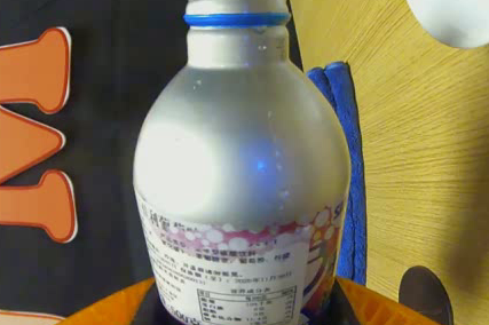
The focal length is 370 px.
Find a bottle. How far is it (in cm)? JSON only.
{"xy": [242, 167], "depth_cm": 8.3}
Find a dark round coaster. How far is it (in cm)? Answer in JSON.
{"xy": [419, 291], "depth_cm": 24.7}
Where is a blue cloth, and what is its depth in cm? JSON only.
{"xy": [333, 79], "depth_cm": 39.6}
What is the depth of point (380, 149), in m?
0.330
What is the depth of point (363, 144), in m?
0.371
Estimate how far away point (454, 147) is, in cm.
21.3
